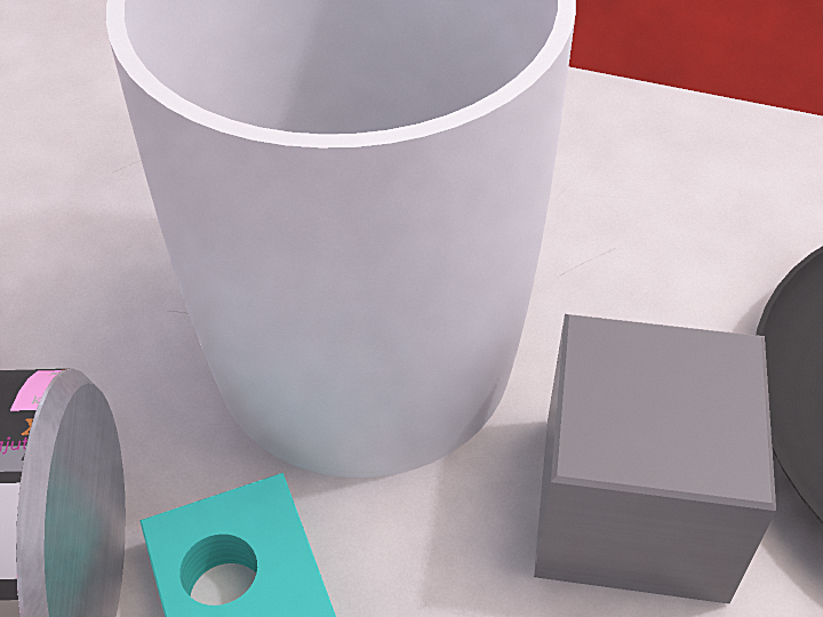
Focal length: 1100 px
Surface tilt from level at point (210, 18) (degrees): 90°
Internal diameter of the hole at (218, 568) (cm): 2.2 centimetres
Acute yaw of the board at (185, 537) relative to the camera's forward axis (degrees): 21°
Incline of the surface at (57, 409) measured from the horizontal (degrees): 49°
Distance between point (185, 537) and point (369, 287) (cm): 10.1 centimetres
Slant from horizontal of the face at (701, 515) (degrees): 90°
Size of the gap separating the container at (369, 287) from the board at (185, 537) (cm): 1.1 centimetres
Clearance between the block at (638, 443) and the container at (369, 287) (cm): 1.2 centimetres
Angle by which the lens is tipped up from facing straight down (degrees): 40°
